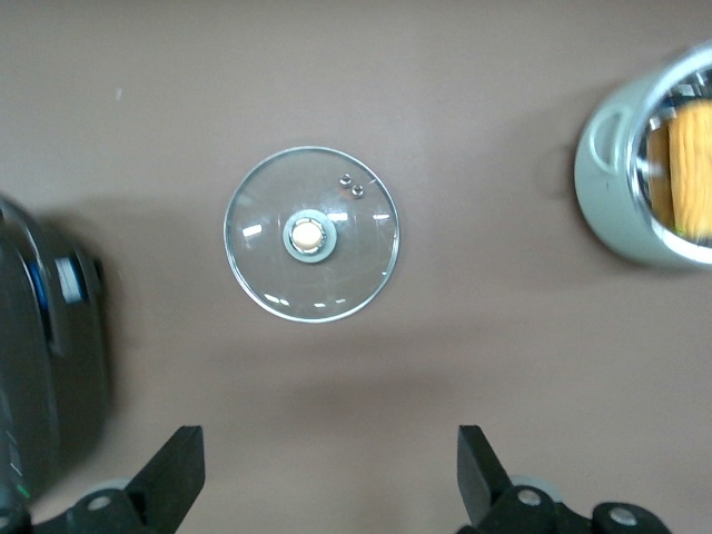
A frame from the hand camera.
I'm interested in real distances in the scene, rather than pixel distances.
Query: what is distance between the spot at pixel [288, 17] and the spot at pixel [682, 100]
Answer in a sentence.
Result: The Euclidean distance from the spot at pixel [288, 17] to the spot at pixel [682, 100] measures 51.0cm.
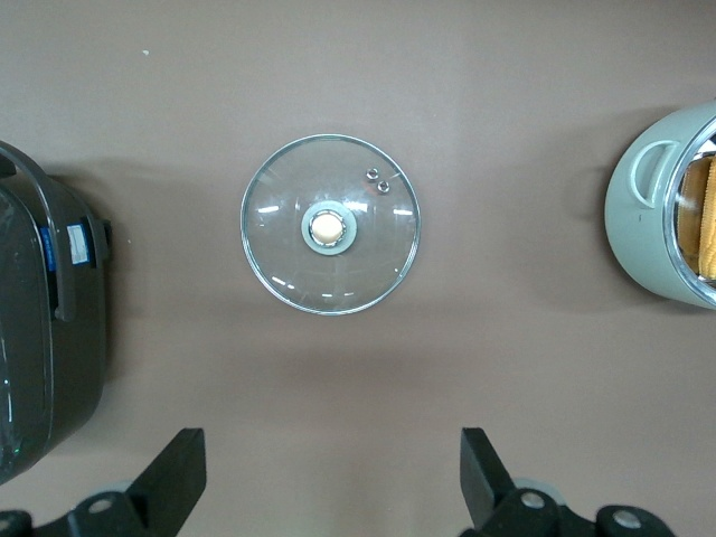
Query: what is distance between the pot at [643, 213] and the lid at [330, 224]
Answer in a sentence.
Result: The Euclidean distance from the pot at [643, 213] to the lid at [330, 224] measures 36.1cm.
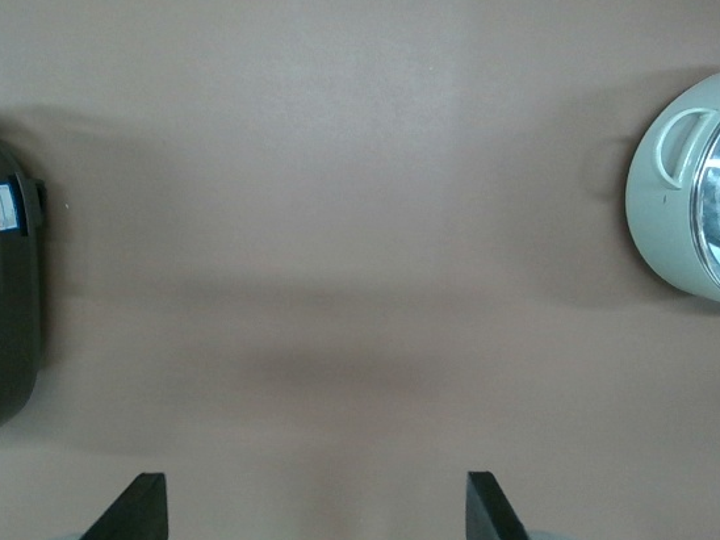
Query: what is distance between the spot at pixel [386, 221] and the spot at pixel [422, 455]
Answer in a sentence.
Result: The Euclidean distance from the spot at pixel [386, 221] to the spot at pixel [422, 455] measures 30.4cm.
